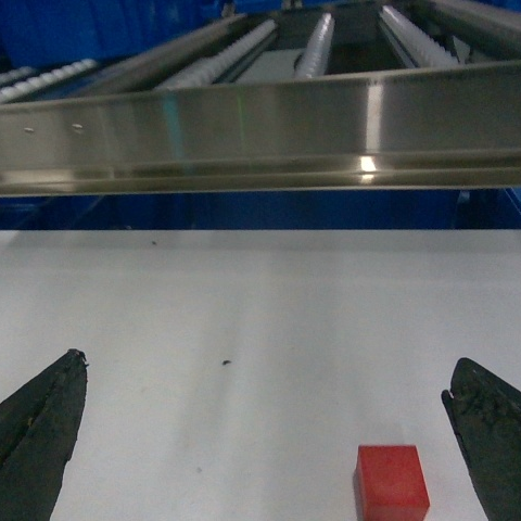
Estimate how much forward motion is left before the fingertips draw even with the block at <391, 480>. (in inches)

3.0in

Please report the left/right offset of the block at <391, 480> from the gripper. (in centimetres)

right: 8.1cm

